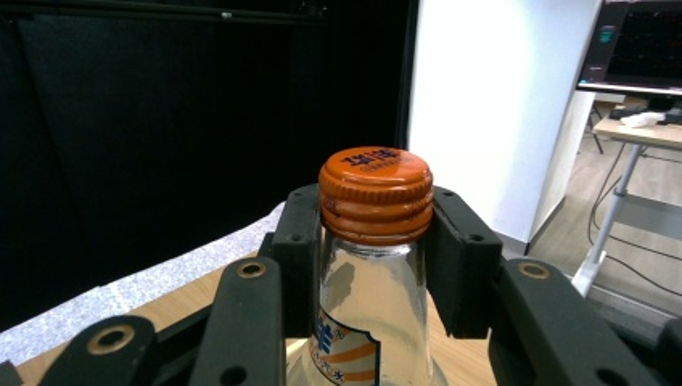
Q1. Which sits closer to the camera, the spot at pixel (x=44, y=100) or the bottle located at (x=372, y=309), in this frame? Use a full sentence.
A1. When the spot at pixel (x=44, y=100) and the bottle located at (x=372, y=309) are compared by distance to the camera, the closer is the bottle located at (x=372, y=309).

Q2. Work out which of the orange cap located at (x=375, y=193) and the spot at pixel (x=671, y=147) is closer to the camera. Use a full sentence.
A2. In the comparison between the orange cap located at (x=375, y=193) and the spot at pixel (x=671, y=147), the closer to the camera is the orange cap located at (x=375, y=193).

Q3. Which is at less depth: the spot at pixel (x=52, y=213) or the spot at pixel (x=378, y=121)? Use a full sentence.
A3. The spot at pixel (x=52, y=213) and the spot at pixel (x=378, y=121) differ in depth, and the closer of them is the spot at pixel (x=52, y=213).

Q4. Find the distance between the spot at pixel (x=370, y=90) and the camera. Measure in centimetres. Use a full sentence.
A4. Measured from the camera, the spot at pixel (x=370, y=90) is 147.4 centimeters away.

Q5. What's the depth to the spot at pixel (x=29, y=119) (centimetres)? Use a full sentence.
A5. From the lens, the spot at pixel (x=29, y=119) is about 94.7 centimeters away.

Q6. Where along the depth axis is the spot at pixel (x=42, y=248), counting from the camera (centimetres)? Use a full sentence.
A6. The spot at pixel (x=42, y=248) has a depth from the camera of 106.7 centimeters.

